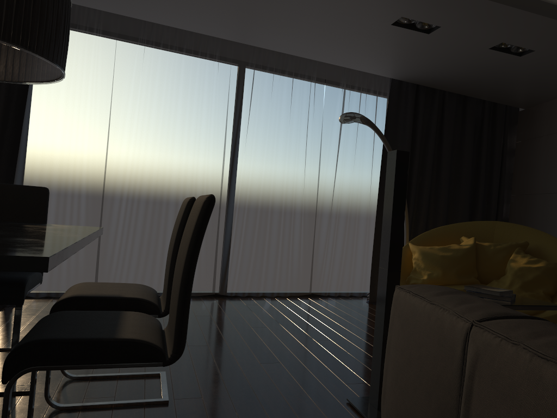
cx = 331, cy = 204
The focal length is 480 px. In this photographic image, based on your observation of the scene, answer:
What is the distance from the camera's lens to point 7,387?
1390 mm

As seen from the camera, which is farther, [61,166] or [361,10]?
[61,166]

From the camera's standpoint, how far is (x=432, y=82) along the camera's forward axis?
17.4 feet

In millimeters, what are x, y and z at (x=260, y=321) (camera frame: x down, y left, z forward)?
(985, 597, 4026)

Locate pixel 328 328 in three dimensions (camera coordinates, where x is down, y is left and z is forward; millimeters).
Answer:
(1029, 20, 3967)

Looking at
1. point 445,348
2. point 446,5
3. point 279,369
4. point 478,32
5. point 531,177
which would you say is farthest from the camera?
point 531,177

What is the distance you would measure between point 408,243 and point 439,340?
2.92m

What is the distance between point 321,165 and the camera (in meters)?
5.45

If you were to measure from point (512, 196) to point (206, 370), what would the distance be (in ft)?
15.8

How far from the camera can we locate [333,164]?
18.0ft

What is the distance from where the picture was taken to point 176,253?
223 cm

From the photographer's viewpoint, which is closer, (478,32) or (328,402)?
(328,402)

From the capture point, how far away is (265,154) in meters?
5.17

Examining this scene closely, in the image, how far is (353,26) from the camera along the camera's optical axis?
13.0 feet

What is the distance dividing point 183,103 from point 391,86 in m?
2.31

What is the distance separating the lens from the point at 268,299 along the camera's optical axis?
5.06 m

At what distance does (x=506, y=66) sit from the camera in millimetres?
4613

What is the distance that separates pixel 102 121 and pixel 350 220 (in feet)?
9.23

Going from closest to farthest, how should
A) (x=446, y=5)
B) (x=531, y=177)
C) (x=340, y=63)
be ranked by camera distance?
(x=446, y=5) < (x=340, y=63) < (x=531, y=177)

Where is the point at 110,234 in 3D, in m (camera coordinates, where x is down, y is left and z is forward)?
(0.28, 2.07, 4.50)

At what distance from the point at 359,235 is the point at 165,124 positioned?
2498mm

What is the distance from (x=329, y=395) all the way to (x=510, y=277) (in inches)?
73.5

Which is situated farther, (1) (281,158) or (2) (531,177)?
(2) (531,177)
